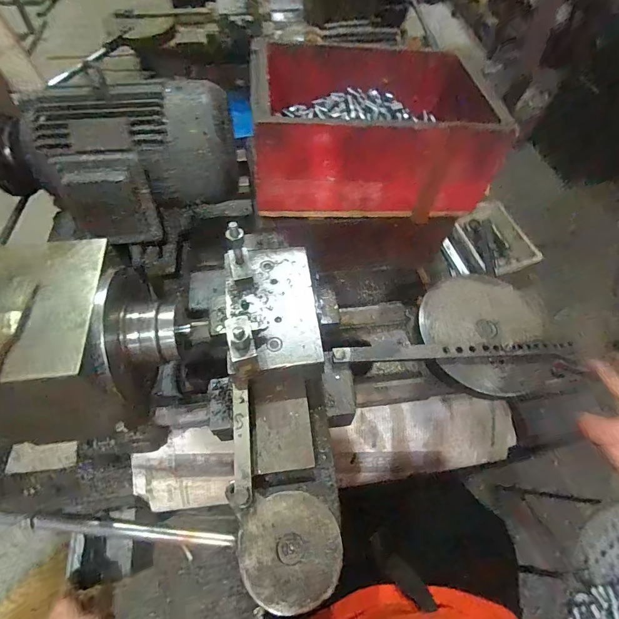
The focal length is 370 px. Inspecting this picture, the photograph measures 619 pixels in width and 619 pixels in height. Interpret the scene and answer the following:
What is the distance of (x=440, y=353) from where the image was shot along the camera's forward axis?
1.612 ft

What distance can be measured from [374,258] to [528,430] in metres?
0.419

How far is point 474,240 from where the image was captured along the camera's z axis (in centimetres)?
79.9

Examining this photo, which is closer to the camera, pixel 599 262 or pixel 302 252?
pixel 302 252

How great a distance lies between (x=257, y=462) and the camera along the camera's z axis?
412 mm

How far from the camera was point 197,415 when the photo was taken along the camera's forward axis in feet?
1.564

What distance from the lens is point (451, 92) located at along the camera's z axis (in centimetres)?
67.9

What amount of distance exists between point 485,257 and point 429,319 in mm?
337

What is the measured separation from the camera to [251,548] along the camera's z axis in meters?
0.361

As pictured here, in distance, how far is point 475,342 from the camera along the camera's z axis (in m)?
0.508

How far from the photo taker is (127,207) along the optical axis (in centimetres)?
53.8

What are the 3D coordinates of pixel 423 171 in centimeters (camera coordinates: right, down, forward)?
(16.3, -19.7, 52.6)

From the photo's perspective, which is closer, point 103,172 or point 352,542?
point 103,172

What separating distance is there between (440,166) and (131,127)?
44.9 cm

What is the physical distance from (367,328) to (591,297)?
185.8cm

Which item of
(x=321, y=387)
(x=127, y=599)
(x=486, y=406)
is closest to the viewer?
(x=321, y=387)

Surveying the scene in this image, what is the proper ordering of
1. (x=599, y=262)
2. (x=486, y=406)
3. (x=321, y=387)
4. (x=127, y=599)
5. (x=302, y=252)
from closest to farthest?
(x=321, y=387) → (x=302, y=252) → (x=486, y=406) → (x=127, y=599) → (x=599, y=262)

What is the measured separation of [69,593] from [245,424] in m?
0.313

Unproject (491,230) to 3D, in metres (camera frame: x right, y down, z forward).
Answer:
(0.400, -0.173, 0.810)

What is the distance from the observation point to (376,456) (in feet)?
1.835

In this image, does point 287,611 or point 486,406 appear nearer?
point 287,611

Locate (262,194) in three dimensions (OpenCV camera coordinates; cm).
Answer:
(-6.6, -16.4, 52.4)

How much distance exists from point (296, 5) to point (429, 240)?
0.808 m
